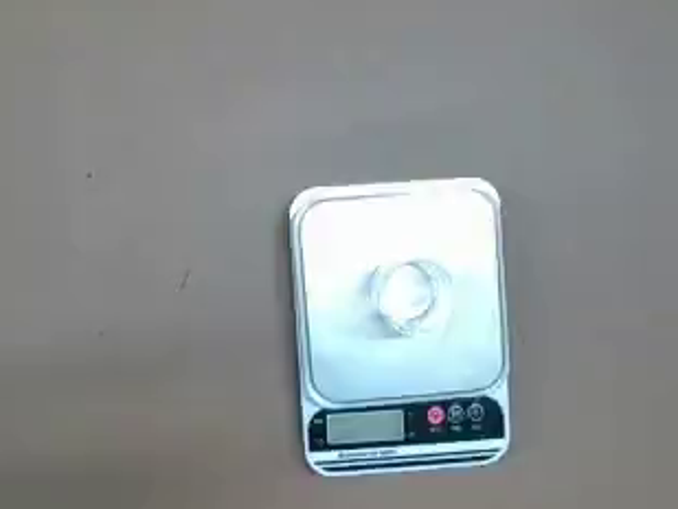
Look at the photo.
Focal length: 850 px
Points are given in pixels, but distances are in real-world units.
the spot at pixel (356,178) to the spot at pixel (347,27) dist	11 cm.
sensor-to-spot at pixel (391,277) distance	58 cm.
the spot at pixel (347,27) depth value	61 cm.
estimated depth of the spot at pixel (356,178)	61 cm.
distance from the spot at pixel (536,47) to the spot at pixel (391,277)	20 cm.
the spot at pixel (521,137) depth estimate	63 cm.
